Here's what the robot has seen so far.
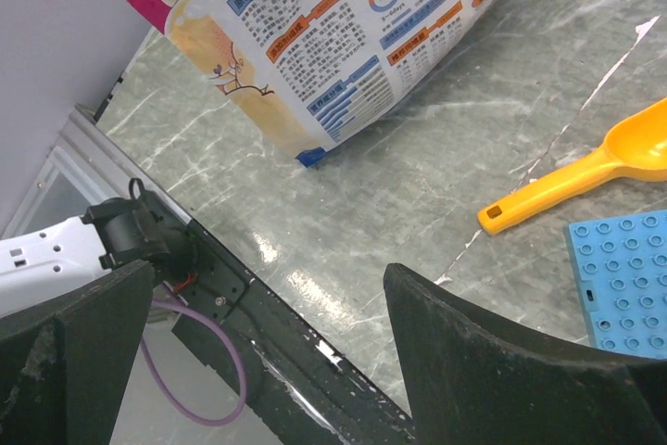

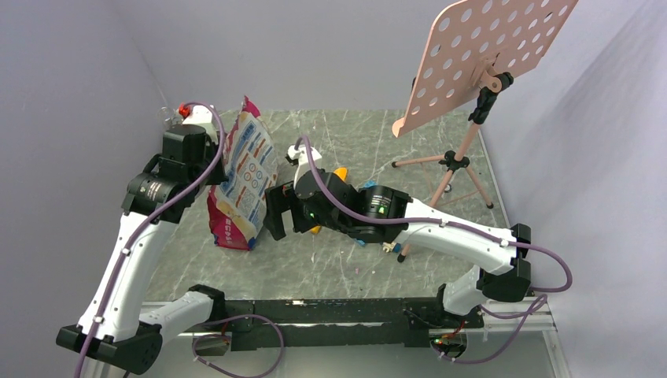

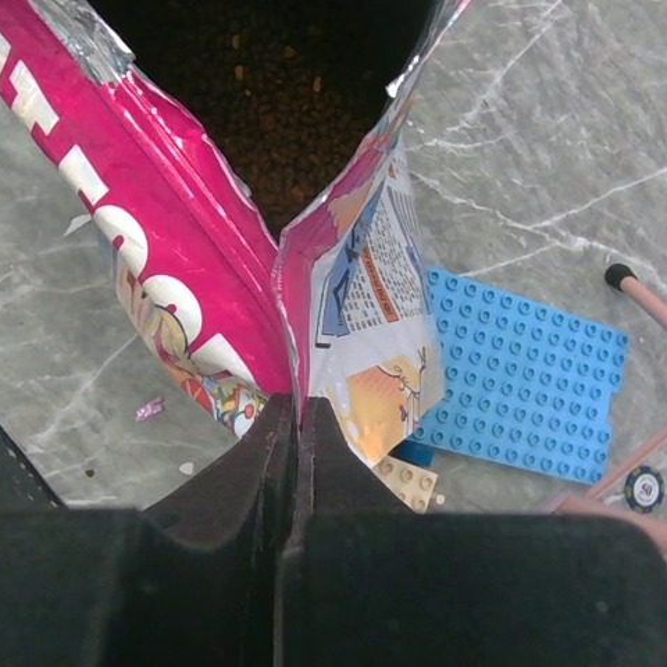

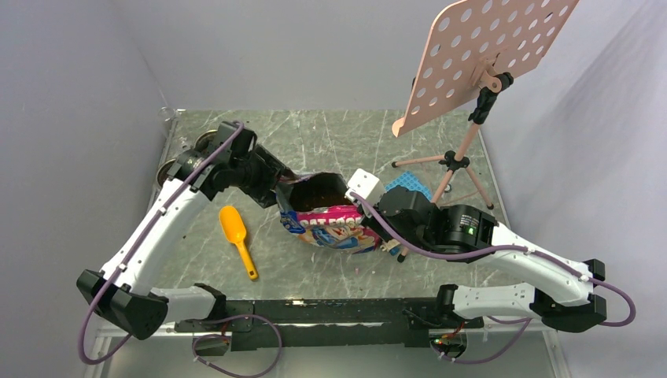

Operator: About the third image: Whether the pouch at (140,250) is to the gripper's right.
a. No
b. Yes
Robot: a
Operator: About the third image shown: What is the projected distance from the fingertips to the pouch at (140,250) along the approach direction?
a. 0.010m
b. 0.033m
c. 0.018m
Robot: b
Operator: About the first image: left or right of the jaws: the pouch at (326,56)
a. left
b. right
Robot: b
